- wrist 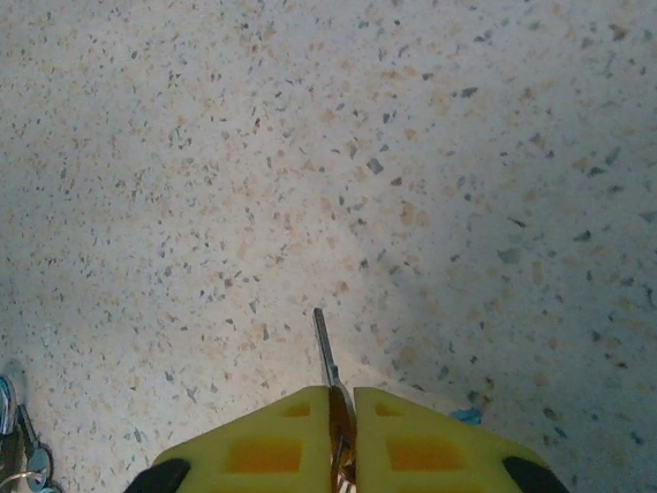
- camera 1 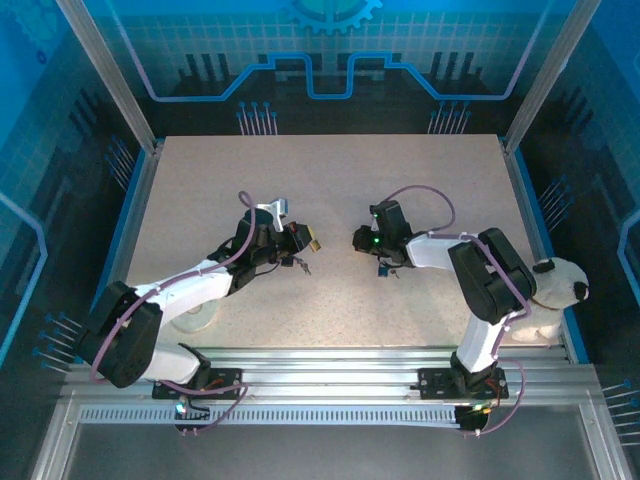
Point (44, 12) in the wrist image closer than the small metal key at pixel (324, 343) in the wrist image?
no
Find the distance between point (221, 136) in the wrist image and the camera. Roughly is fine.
approximately 6 in
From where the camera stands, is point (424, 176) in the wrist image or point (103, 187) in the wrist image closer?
point (424, 176) in the wrist image
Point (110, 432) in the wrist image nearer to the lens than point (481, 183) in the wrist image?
no
